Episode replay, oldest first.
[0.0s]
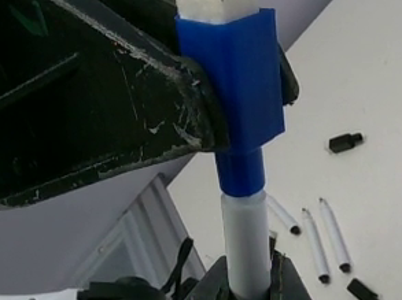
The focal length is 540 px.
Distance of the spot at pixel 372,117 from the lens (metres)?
0.530

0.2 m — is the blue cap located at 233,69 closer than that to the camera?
yep

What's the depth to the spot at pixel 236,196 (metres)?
0.103

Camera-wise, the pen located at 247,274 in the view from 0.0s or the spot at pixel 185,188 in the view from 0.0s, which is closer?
pen located at 247,274 in the view from 0.0s

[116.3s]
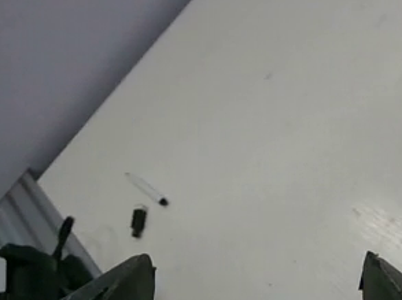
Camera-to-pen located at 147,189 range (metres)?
0.680

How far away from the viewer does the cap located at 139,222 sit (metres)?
0.651

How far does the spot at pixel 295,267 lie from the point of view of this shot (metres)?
0.514

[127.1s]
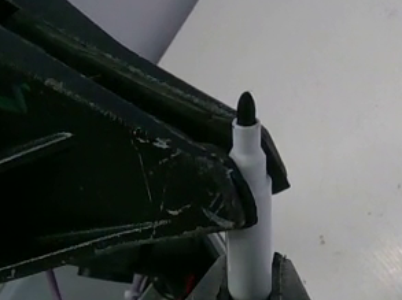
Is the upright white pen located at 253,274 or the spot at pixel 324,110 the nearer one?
upright white pen located at 253,274

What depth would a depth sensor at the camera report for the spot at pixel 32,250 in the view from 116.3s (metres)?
0.555

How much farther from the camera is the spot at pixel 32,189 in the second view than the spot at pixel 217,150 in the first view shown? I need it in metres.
0.712

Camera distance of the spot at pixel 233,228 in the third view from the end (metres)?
0.107

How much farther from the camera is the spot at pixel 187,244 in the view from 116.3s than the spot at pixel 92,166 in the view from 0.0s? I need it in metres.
0.485

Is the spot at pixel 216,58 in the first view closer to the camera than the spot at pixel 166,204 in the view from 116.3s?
yep

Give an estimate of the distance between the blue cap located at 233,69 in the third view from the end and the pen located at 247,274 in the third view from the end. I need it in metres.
0.047

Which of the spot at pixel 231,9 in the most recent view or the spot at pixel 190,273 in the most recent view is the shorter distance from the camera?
spot at pixel 190,273 in the most recent view

